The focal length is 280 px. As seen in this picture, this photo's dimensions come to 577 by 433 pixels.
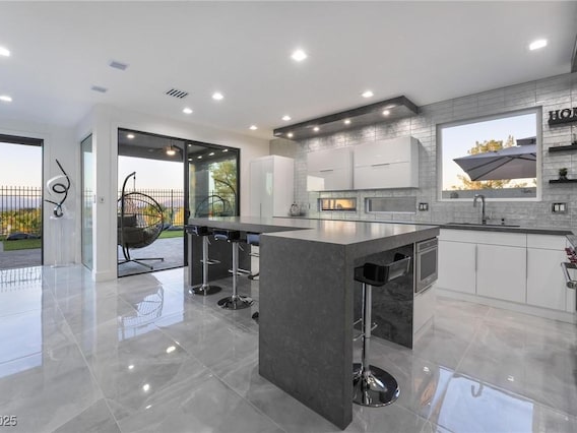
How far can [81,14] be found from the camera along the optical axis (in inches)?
88.6

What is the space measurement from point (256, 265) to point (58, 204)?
4005mm

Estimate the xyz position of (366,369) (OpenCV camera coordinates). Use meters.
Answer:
(0.50, 0.98, 1.83)

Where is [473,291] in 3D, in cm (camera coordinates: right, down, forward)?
(218, 88, 338)

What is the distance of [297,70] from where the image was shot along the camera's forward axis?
3.20 m

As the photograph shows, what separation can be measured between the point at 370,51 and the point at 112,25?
233 cm

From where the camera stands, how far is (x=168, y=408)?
1605 mm

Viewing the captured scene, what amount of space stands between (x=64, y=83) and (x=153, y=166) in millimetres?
1970

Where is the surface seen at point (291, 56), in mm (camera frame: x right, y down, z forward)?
(25, -1630, 2898)

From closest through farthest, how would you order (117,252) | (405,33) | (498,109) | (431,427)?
(431,427) → (405,33) → (498,109) → (117,252)

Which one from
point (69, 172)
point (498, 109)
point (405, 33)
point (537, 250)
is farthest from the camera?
point (69, 172)

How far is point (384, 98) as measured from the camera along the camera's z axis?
4003 millimetres

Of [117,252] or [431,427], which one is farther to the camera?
[117,252]

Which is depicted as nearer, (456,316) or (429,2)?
(429,2)

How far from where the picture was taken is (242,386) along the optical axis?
180 centimetres

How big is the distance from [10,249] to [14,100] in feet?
15.0

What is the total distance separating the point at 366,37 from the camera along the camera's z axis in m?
2.56

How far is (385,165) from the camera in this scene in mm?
4437

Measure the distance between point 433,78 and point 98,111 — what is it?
181 inches

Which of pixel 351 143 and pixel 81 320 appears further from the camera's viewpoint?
pixel 351 143

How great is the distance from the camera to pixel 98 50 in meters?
2.76

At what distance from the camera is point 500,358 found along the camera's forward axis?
218 centimetres

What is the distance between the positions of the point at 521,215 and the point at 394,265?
294cm
